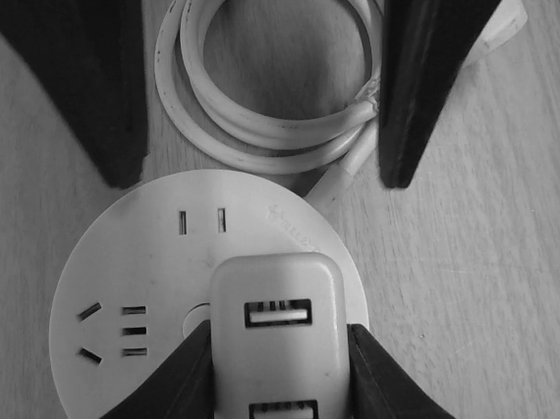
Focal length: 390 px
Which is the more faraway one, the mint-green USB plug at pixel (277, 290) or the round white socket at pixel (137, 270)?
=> The round white socket
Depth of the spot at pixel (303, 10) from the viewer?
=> 0.165 m
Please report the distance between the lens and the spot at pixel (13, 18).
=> 0.068 m
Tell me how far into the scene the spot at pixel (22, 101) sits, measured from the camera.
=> 0.167 m
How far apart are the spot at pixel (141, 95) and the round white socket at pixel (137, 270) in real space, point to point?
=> 0.052 m
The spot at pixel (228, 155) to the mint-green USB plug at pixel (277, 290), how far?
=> 0.091 m
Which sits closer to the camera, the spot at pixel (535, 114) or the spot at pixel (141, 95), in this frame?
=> The spot at pixel (141, 95)
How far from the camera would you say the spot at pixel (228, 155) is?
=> 0.155 m
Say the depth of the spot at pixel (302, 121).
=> 0.149 m
